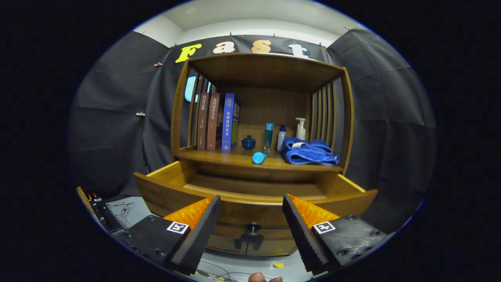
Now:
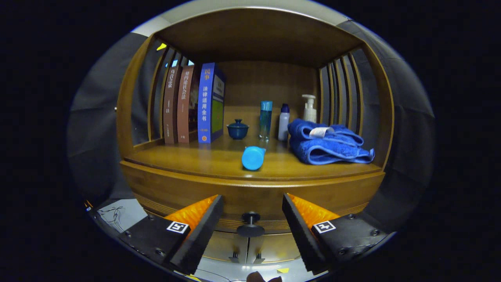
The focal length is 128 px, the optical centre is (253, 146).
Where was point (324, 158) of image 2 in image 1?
[300, 161]
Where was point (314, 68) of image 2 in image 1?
[309, 93]
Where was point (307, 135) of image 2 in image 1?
[290, 147]
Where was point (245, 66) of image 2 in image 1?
[255, 93]
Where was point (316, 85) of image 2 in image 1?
[309, 107]
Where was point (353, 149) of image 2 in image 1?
[320, 156]
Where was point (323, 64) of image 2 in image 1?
[315, 90]
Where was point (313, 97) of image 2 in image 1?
[303, 119]
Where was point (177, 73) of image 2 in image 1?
[207, 99]
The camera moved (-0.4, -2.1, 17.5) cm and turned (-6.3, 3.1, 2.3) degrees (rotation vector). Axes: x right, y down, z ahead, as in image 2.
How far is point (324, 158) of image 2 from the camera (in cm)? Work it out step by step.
Same point in image 1: (300, 161)
Lens distortion: too large to triangulate
Depth by eye ≈ 20.6 cm
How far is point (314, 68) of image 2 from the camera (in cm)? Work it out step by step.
Same point in image 1: (309, 93)
Lens distortion: too large to triangulate
Depth by eye ≈ 41.9 cm
